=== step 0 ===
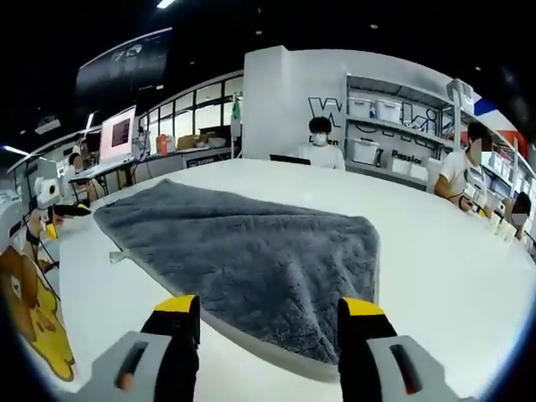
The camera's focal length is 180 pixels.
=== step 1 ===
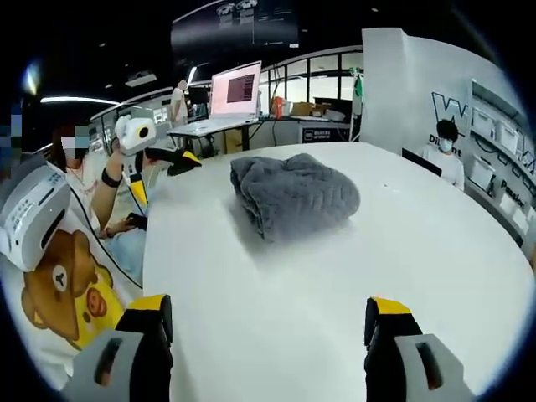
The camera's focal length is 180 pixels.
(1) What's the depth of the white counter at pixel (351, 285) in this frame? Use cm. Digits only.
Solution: 19.4
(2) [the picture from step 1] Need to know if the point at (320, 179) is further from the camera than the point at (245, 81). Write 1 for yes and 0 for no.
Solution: 0
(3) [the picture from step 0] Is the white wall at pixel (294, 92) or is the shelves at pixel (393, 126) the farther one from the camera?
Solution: white wall
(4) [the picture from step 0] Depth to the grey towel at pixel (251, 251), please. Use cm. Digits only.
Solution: 24.1
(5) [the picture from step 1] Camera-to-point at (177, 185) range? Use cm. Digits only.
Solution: 44.4
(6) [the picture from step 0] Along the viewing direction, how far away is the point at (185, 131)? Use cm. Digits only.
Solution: 413.9
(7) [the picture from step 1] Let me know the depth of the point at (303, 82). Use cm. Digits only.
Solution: 357.5
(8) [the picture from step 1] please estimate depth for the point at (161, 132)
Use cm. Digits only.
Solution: 231.0
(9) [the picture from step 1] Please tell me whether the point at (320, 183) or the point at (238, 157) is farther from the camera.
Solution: point at (238, 157)
